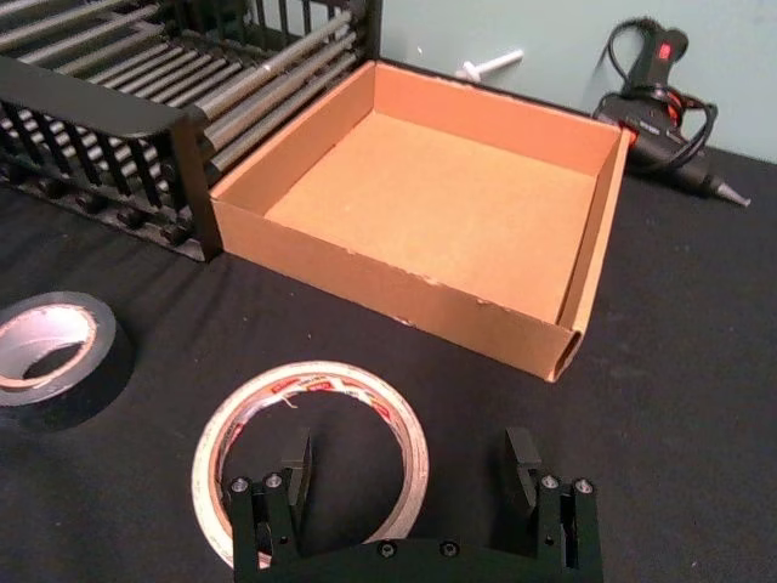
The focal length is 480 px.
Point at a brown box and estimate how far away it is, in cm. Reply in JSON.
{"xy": [446, 205], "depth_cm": 31.9}
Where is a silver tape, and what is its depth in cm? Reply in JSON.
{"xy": [282, 383], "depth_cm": 21.8}
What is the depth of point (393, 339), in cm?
24.4
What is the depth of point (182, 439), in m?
0.203
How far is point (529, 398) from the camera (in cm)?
22.6
